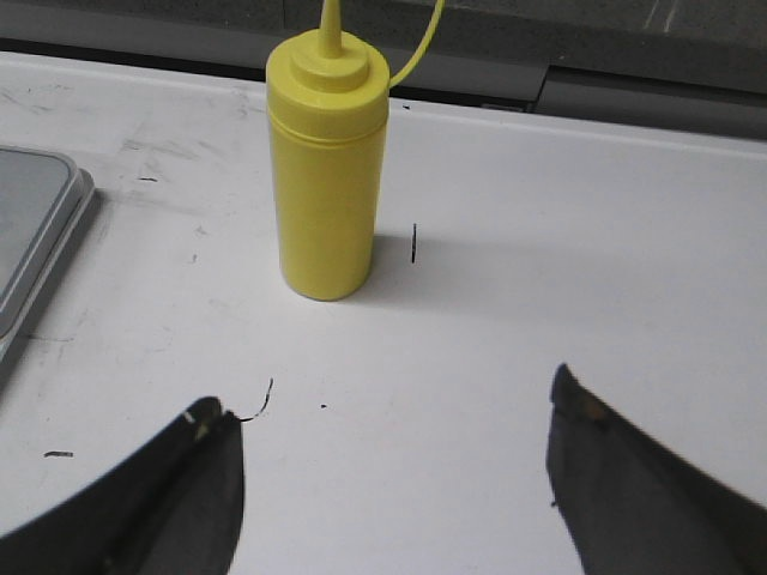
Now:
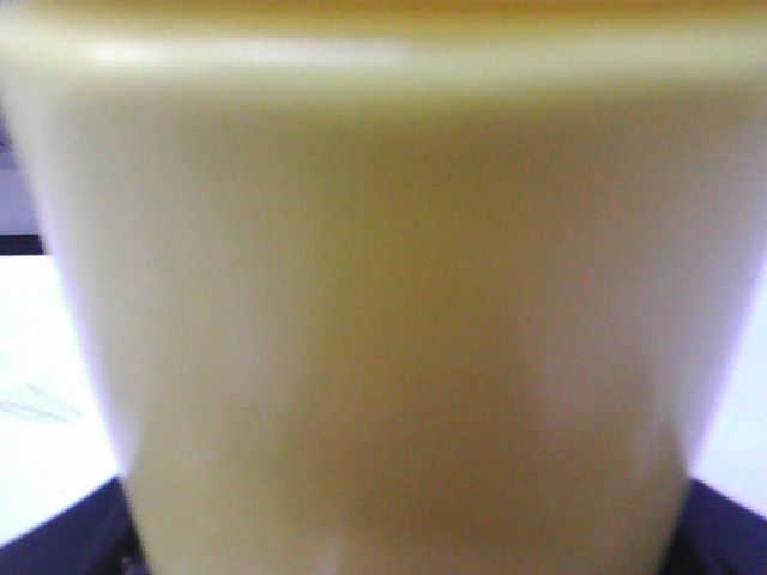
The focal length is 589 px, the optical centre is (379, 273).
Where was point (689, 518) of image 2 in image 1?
on the gripper
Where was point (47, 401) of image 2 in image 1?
[179, 148]
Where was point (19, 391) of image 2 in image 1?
[164, 142]
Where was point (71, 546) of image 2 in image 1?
on the gripper
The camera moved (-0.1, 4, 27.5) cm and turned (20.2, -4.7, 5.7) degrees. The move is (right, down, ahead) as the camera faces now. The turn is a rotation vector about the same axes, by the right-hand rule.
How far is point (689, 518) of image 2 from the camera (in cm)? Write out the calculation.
In image 1: it moves with the camera, so can't triangulate
Estimated depth ≈ 8.0 cm
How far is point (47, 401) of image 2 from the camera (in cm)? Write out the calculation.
In image 1: (179, 148)
Lens distortion: small
With the camera's turn undone = (179, 148) rotated by (-20.2, 4.7, -5.7) degrees = (232, 376)
Parallax in x = 232 - 47 = 185 px
Pixels from centre = 232 - 379 = -147 px
Depth = (focal length × move right - pixels from centre × move ahead) / parallax = (589 × (-0.1) - (-147) × 27.5) / 185 = (-58.9 - (-4042.5)) / 185 = 3983.6 / 185 = 21.5 cm
